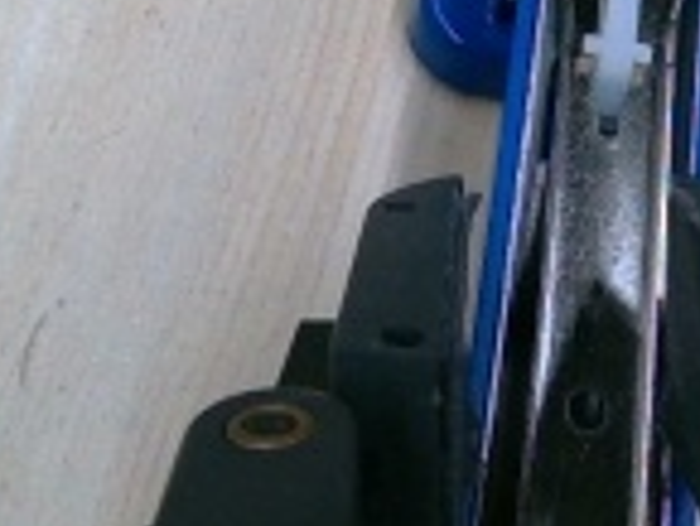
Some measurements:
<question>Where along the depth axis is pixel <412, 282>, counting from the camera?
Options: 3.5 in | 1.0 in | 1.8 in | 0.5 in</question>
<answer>3.5 in</answer>
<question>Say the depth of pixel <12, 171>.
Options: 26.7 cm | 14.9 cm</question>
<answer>14.9 cm</answer>
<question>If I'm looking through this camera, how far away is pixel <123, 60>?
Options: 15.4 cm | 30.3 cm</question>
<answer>15.4 cm</answer>
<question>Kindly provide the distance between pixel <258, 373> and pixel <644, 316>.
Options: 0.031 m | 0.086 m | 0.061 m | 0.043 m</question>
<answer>0.061 m</answer>
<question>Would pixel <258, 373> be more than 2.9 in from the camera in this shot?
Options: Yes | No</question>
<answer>Yes</answer>
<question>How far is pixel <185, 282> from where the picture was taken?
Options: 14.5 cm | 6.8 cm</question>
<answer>14.5 cm</answer>
